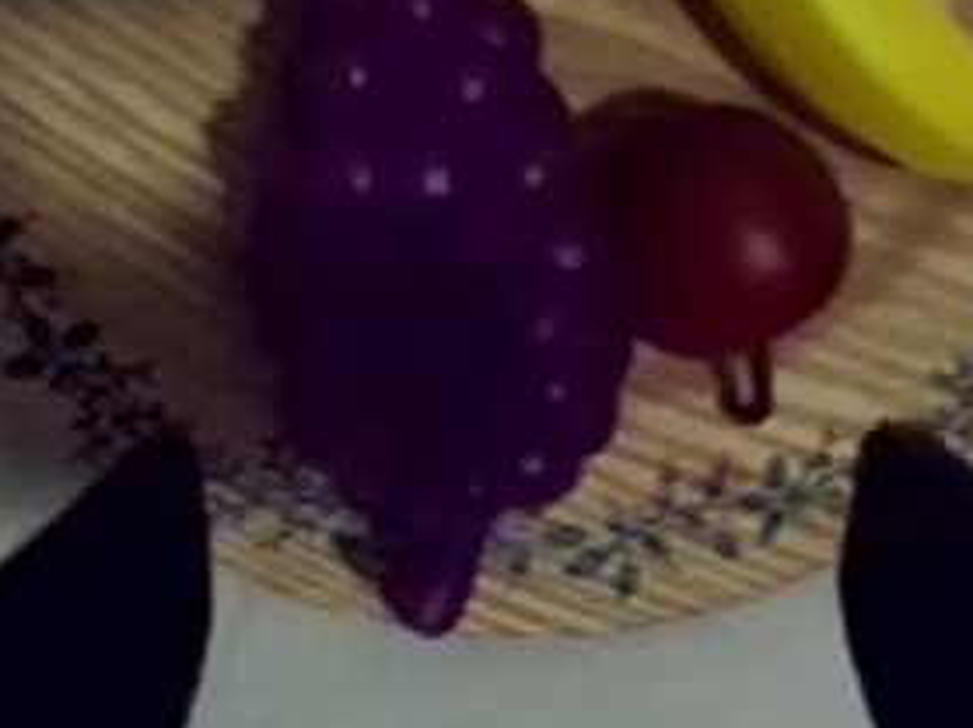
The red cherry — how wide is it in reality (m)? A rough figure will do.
0.05 m

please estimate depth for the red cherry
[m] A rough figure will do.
0.25 m

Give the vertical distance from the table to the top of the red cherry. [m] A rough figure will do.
0.05 m

